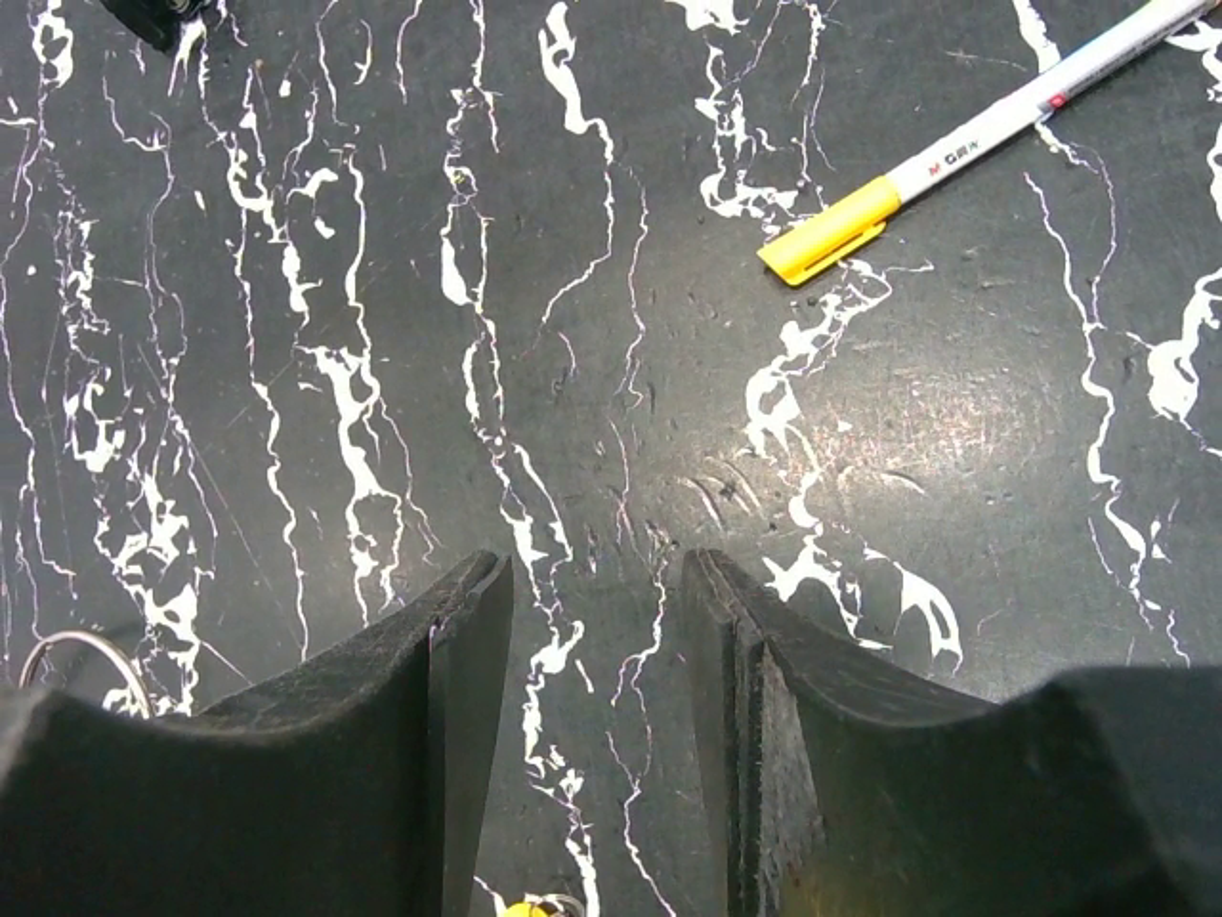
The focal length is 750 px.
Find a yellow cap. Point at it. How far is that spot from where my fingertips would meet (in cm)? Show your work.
Where the fingertips would meet: at (571, 550), depth: about 14.9 cm
Yellow cap: at (812, 247), depth: about 22.3 cm
Ahead = object depth - fingertip depth = 22.3 - 14.9 = 7.4 cm
Right of the fingertips: about 6.8 cm
Down from the fingertips: about -8.2 cm
Total distance = sqrt(ahead^2 + right^2 + down^2) = sqrt(7.4^2 + 6.8^2 + (-8.2)^2) = 13.0 cm
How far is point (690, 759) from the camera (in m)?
0.229
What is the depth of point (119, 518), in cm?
31.4
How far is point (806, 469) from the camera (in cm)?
22.6
